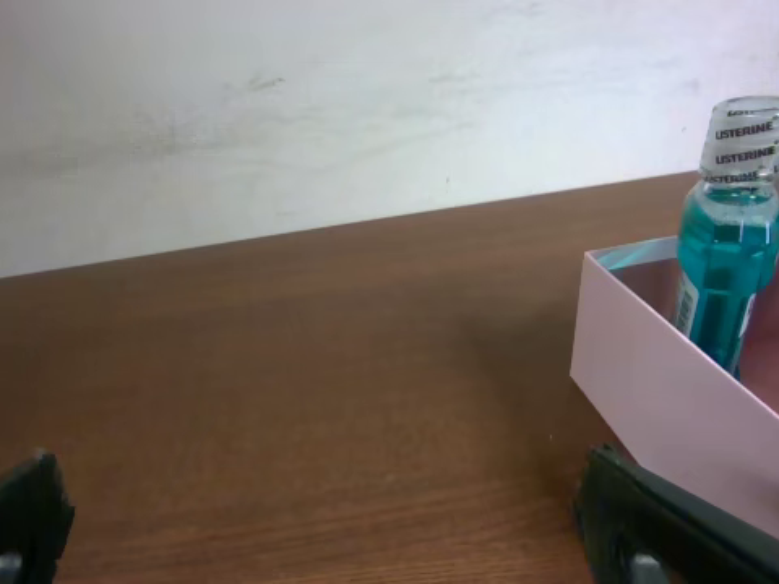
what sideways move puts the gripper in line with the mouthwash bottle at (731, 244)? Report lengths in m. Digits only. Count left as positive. -0.183
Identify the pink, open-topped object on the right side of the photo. It is an open box.
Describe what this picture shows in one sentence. A bottle of blue-green mouthwash stands in an open pink box on a brown wooden surface next to a scuffed white wall, with dark gripper fingers at the lower edges.
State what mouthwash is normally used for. It is used for rinsing the mouth to freshen breath and help keep it clean.
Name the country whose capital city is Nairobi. Nairobi is the capital of Kenya.
